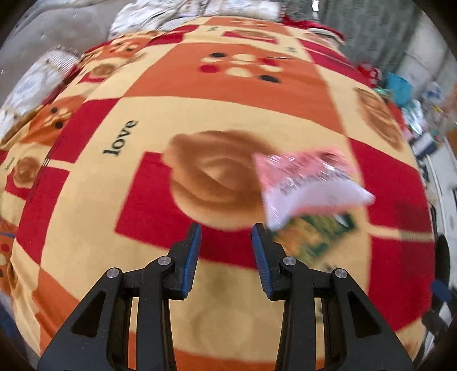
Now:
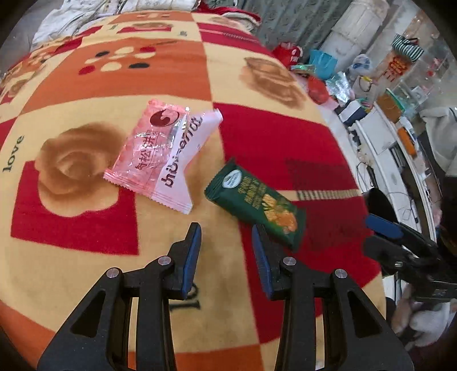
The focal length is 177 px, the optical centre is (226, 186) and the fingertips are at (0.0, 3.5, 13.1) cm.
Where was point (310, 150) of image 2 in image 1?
[409, 193]
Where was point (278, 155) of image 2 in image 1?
[391, 196]
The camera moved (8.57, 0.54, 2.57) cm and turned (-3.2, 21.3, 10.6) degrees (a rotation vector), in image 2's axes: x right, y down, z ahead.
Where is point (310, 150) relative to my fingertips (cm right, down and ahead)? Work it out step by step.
Same point in image 1: (409, 193)
Lens distortion: too large to triangulate
Depth by eye ≈ 22.4 cm
Right of the camera ≈ 11.9 cm
Down from the camera ≈ -5.1 cm
Offset = (right, down, depth) - fingertips = (11.9, -5.1, 22.4) - (0.0, 3.5, 13.1) = (11.9, -8.6, 9.3) cm
Between the fingers? no
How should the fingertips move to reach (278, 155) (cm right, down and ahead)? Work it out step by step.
Same point in image 1: (391, 196)
Lens distortion: too large to triangulate
Depth by eye ≈ 19.7 cm
Right of the camera ≈ 6.1 cm
Down from the camera ≈ -3.6 cm
Offset = (right, down, depth) - fingertips = (6.1, -3.6, 19.7) - (0.0, 3.5, 13.1) = (6.1, -7.1, 6.6) cm
Between the fingers? no
